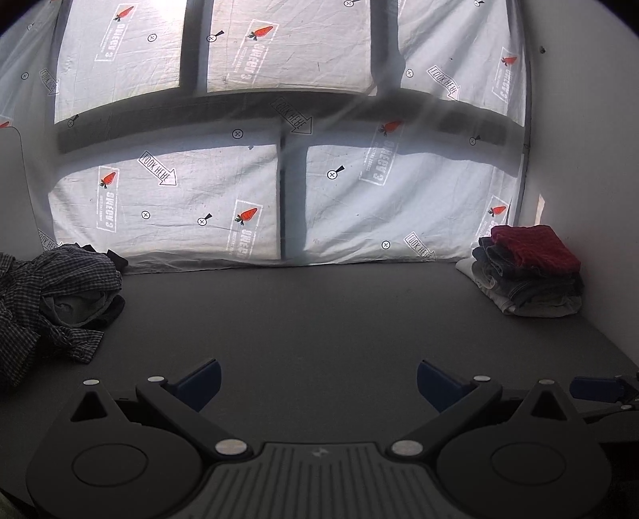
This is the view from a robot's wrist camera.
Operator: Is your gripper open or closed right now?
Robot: It's wide open.
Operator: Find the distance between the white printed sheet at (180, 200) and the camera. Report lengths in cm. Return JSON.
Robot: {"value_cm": 79.4}
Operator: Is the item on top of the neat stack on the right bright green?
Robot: No, the item on top of that stack is red.
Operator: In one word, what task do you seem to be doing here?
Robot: Folding
